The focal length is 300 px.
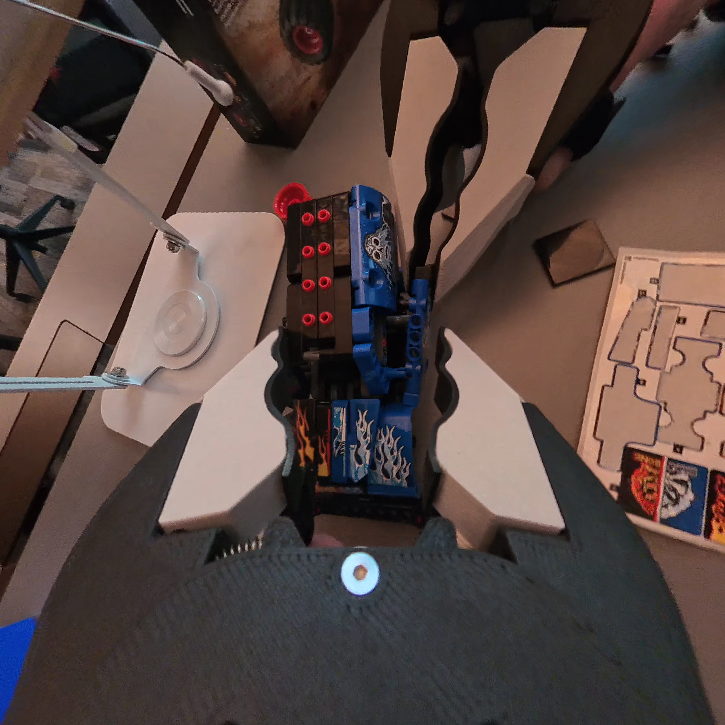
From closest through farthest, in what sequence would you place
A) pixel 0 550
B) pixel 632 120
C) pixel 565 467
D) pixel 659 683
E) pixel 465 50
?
pixel 659 683 < pixel 565 467 < pixel 465 50 < pixel 632 120 < pixel 0 550

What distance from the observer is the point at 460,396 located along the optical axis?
3.61 inches

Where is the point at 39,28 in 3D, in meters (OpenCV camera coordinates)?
(-0.138, -0.142, 0.130)

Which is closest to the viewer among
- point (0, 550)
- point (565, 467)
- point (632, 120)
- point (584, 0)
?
point (565, 467)

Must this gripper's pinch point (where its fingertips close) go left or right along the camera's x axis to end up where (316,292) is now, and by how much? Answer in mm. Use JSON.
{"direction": "left", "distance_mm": 21}

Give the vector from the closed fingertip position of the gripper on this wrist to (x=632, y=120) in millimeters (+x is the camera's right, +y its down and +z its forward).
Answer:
(164, -131, 33)

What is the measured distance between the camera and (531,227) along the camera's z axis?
0.194 metres

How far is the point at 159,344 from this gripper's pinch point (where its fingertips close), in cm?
22.4

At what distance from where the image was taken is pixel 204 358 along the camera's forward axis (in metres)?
0.267

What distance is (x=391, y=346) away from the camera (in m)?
0.156

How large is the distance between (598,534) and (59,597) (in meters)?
0.095

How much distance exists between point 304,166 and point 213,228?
0.105 m

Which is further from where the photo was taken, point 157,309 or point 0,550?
point 0,550

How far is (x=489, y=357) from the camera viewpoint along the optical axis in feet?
0.619

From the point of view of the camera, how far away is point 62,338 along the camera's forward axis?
35.6 centimetres

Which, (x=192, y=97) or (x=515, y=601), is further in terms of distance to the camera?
(x=192, y=97)

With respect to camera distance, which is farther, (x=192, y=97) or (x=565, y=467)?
(x=192, y=97)

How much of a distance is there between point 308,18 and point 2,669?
557 mm

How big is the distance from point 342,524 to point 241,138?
0.369 meters

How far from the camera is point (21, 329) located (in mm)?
1805

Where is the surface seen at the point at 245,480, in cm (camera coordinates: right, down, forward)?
(-2.6, 2.6, 6.8)

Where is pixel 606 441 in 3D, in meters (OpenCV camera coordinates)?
(0.128, 0.042, 0.160)

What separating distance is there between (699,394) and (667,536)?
2.79 inches

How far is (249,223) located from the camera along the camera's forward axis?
27.8cm

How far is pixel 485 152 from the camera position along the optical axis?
120 mm

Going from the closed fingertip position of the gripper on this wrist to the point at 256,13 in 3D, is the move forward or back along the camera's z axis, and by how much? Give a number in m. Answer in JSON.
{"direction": "forward", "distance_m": 0.054}

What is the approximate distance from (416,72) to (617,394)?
0.182m
